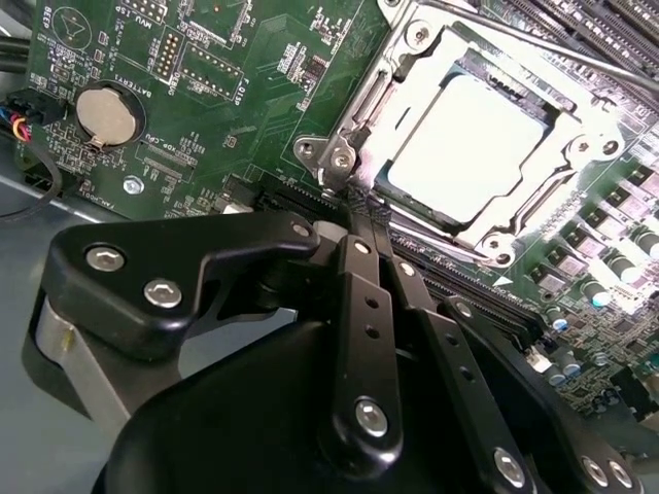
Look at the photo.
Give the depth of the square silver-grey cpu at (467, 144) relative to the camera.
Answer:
13.8 cm.
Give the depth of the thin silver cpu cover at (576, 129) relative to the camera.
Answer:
13.6 cm.
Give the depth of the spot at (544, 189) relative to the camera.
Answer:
15.0 cm.
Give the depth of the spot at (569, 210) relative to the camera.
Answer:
15.8 cm.
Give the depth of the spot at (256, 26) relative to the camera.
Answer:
12.9 cm.
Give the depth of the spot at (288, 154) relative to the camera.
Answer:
15.1 cm.
